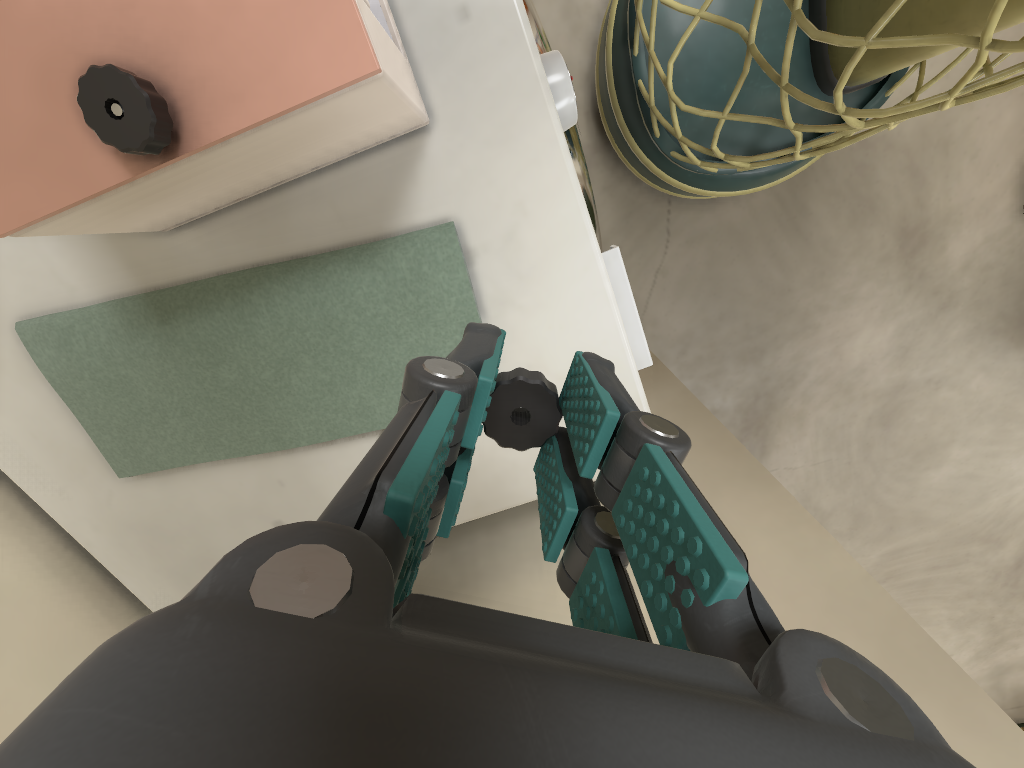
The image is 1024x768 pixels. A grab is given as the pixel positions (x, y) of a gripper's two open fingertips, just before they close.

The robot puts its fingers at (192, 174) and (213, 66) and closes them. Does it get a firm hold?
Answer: No

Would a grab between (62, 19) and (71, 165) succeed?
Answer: No

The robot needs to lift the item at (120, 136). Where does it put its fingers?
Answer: [[132, 38], [147, 185]]

